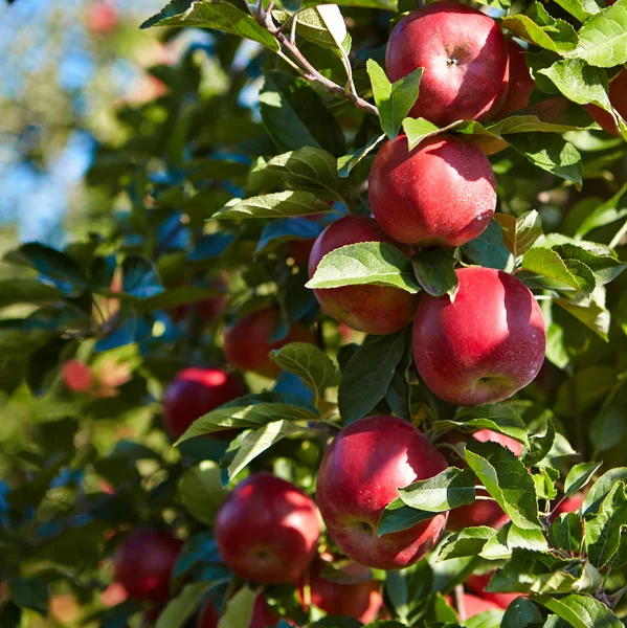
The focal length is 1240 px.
Q: If you measured straight from the point at (x=550, y=143) to the ripe red apple seen at (x=374, y=488) with a ruler, what would you get?
A: I'd say 0.21m.
Q: How far is the ripe red apple seen at (x=374, y=488) from where the picture was taken?
A: Looks like 0.65m.
Q: Looking at this photo, what's the depth of the dark green leaf seen at (x=364, y=267)?
A: Its depth is about 0.63m.
Q: Of the blurred red apple seen at (x=267, y=530) and the point at (x=550, y=143), which lies nearer to the camera?
A: The nearer one is the point at (x=550, y=143).
